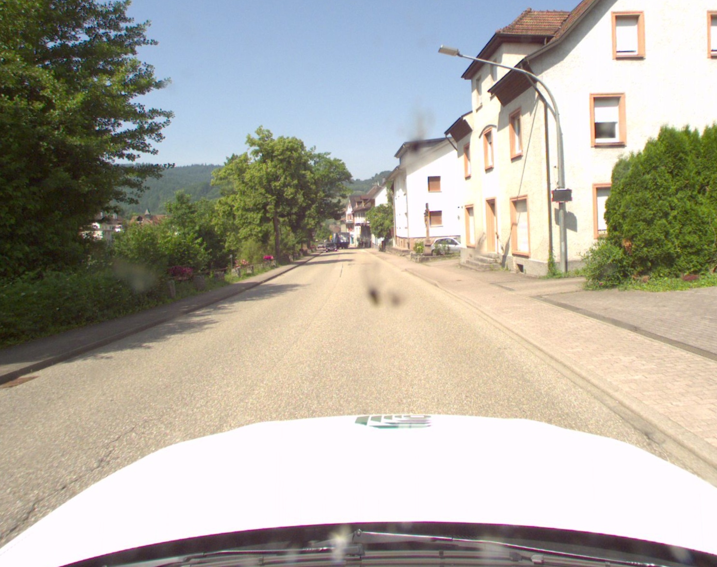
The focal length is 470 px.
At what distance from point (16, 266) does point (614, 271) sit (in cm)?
1355

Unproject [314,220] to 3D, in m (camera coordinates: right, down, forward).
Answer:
(-6.50, -9.76, 72.06)

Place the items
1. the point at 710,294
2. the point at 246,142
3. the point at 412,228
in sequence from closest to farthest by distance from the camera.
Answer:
the point at 710,294 → the point at 246,142 → the point at 412,228

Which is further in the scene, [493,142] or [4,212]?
[493,142]

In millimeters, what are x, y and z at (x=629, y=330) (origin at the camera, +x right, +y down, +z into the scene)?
(4044, 683, 6800)

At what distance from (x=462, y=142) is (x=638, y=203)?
51.0ft

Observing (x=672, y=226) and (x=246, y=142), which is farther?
(x=246, y=142)

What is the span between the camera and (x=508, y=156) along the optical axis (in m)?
17.8

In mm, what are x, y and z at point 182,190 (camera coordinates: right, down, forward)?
(-18784, -9999, 50878)

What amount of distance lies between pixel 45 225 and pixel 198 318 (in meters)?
4.30

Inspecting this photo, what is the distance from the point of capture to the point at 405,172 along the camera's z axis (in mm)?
40347

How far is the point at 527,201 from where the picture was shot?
1628cm

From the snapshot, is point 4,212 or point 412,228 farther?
point 412,228

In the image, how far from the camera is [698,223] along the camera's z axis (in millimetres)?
10253

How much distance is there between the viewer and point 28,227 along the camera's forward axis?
35.4 ft

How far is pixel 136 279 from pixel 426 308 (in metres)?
7.25

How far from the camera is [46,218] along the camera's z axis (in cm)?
1168

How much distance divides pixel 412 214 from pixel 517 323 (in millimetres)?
32396

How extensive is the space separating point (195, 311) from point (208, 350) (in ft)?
18.5

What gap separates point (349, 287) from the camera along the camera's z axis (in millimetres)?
16351

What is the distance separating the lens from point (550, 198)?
584 inches

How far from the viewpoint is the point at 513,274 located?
54.8ft

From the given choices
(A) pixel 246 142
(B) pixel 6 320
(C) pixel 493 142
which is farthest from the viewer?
(A) pixel 246 142
